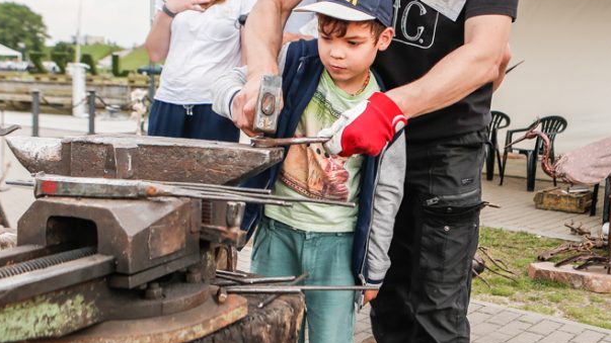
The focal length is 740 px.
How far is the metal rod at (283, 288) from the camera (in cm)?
149.5
